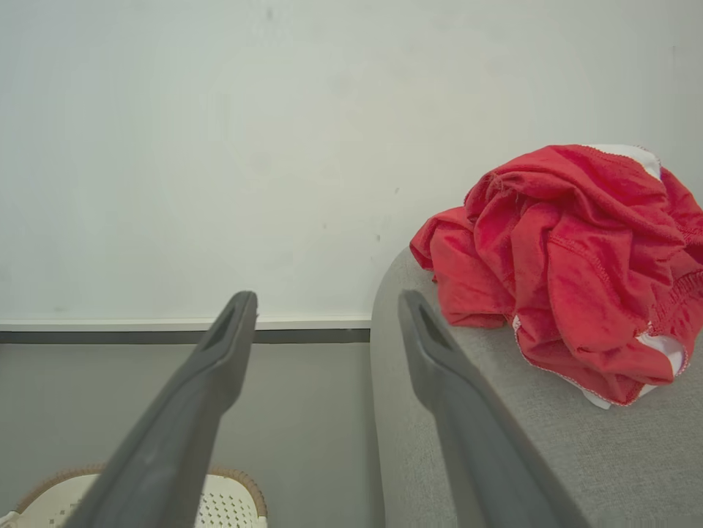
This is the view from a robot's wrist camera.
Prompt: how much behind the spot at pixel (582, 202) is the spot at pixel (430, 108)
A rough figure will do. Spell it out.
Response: thirty-one centimetres

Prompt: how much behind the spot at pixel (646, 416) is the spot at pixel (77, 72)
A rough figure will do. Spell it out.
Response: thirty centimetres

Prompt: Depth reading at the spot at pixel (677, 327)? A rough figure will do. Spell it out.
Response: twenty-six centimetres

